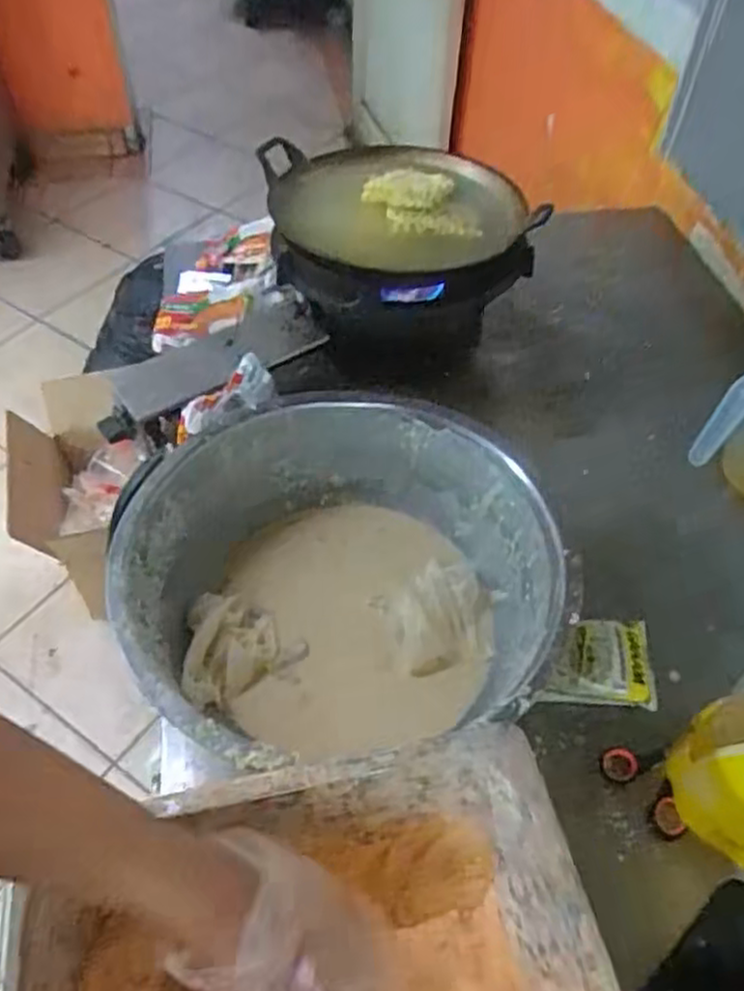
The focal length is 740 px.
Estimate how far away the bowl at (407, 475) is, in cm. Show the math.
Edges: (106, 581), (567, 581)
Physical span ≈ 40.9 cm
Span in pixels = 567 - 106 = 461 px
Distance from the camera = focal length * physical span / span in pixels = 740 * 40.9 / 461 = 65.7 cm
